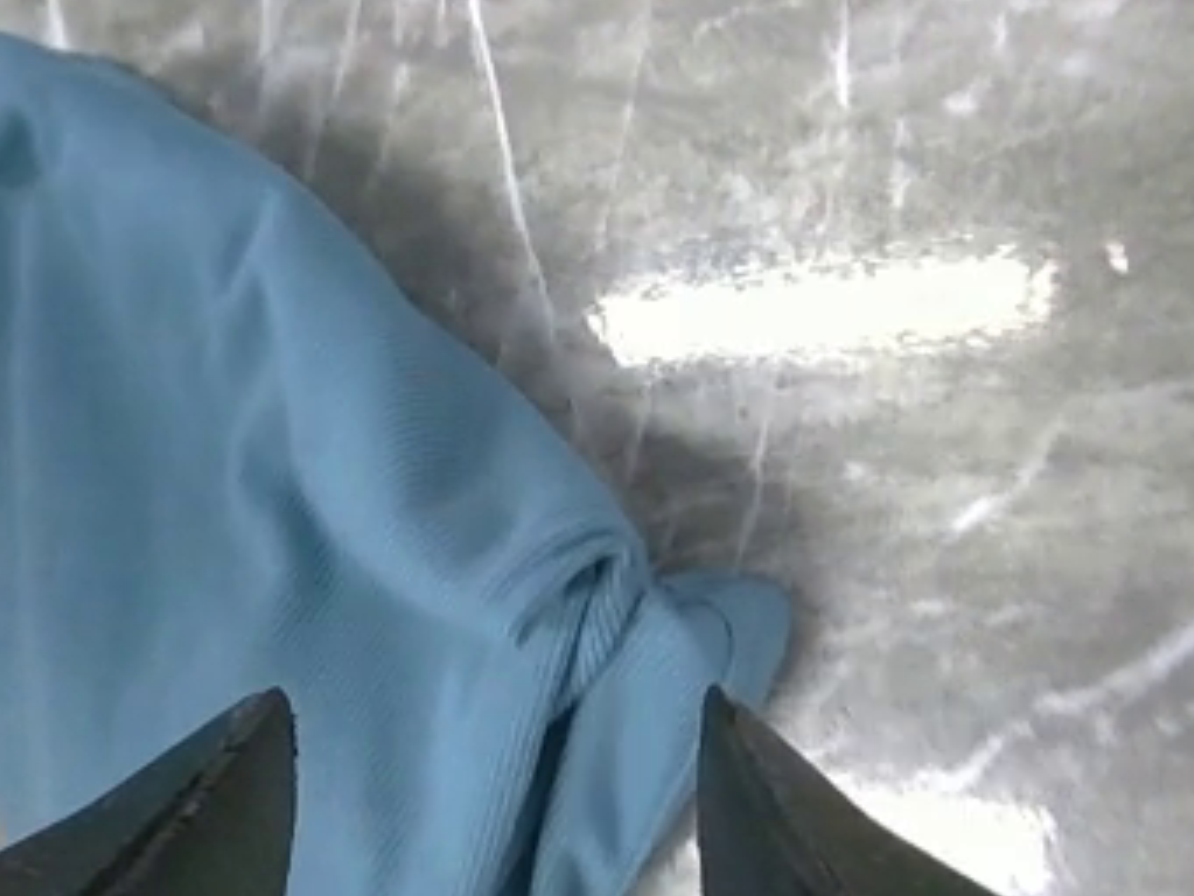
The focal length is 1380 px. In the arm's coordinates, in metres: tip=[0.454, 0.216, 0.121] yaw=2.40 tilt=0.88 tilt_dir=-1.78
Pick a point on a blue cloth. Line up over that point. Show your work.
Blue cloth: pixel (204, 470)
Going straight down, the gripper lands at: (832, 589)
Offset right in the picture ≈ -0.117 m
Offset up in the picture ≈ 0.018 m
Picture right, in the arm's axes = (cos(yaw), sin(yaw)) = (cos(2.40), sin(2.40)) = (-0.737, 0.675)
Picture up, in the arm's axes = (-sin(yaw), cos(yaw)) = (-0.675, -0.737)
Move = offset right · picture right + offset up · picture up = -0.117 · (-0.737, 0.675) + 0.018 · (-0.675, -0.737) = (0.074, -0.092) m
Target = tip + move = (0.454, 0.216) + (0.074, -0.092) = (0.528, 0.124) m
Distance to move = √(0.074² + (-0.092)²) = 0.118 m
Already lined up (within 0.02 m)? 0.118 ≥ 0.02, so no
